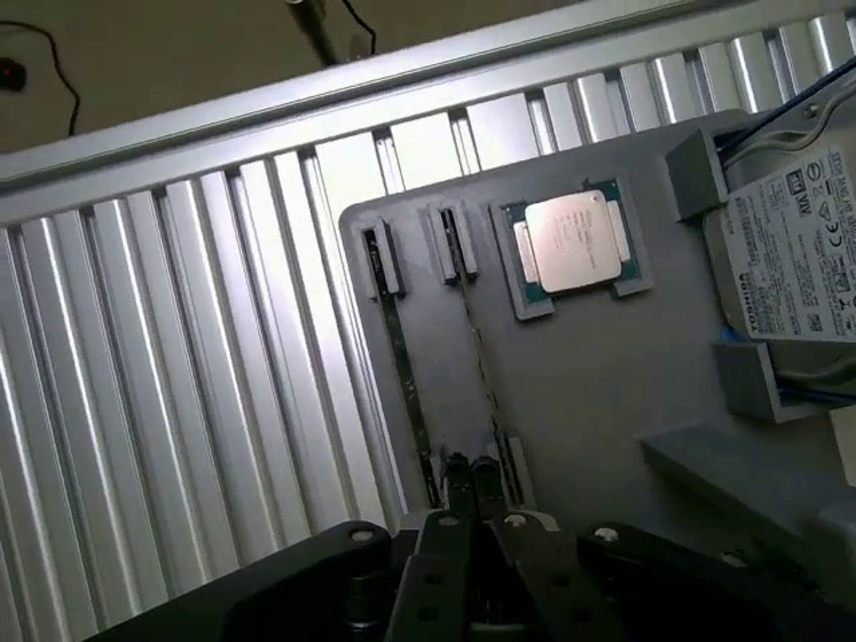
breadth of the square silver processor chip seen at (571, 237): 38 millimeters.
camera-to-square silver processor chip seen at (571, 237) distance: 240 millimeters.
